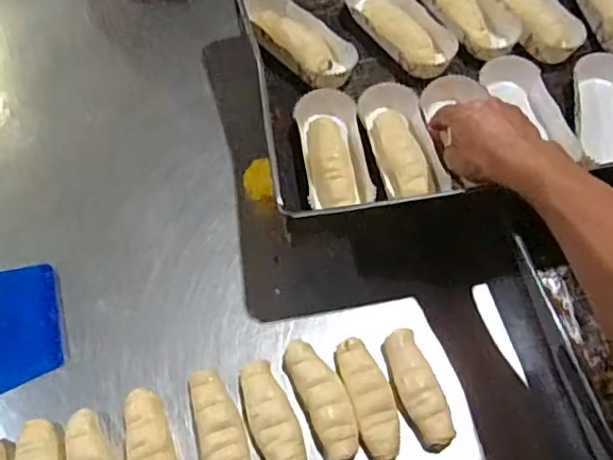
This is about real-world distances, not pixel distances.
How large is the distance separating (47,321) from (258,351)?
0.22m

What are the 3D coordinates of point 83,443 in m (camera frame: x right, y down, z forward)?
(-0.201, 0.193, 0.551)

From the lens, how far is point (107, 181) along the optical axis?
0.73 m

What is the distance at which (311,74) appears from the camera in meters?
0.66

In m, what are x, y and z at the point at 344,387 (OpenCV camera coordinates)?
(0.036, 0.149, 0.568)

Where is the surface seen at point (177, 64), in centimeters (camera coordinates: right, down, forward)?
(-16.6, -21.5, 79.5)

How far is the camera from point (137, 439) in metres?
0.54

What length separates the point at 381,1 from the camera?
2.361 feet

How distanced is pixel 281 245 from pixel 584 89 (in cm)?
38.2

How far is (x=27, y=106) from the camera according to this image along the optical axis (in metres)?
0.78

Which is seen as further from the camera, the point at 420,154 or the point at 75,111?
the point at 75,111

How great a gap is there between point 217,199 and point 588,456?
0.47 m

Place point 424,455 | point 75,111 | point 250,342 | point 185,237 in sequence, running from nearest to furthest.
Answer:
1. point 424,455
2. point 250,342
3. point 185,237
4. point 75,111

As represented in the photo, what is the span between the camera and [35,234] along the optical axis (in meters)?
0.68

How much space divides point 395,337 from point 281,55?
33.6 centimetres

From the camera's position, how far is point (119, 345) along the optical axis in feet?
2.02

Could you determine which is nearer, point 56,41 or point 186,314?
point 186,314

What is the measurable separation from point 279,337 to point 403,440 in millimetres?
158

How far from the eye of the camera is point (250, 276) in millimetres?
648

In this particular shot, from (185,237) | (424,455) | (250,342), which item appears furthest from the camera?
(185,237)

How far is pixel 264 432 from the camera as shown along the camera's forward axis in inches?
21.57

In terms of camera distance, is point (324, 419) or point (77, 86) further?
point (77, 86)

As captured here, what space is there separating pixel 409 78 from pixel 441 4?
4.24 inches
